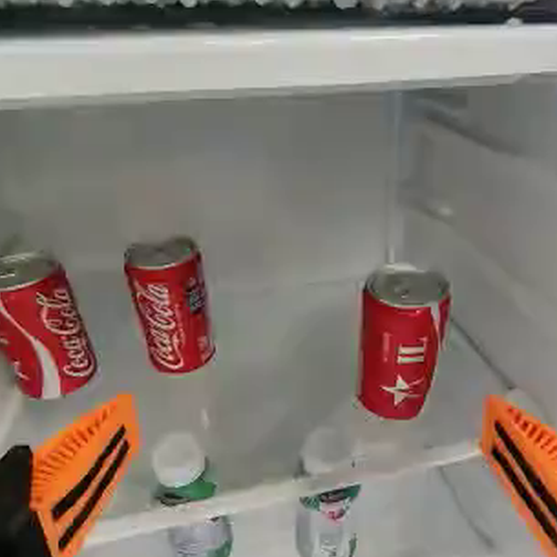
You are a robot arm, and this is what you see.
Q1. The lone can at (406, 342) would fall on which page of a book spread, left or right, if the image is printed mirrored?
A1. Left.

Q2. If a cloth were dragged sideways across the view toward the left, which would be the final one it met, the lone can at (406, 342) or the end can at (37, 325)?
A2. The end can.

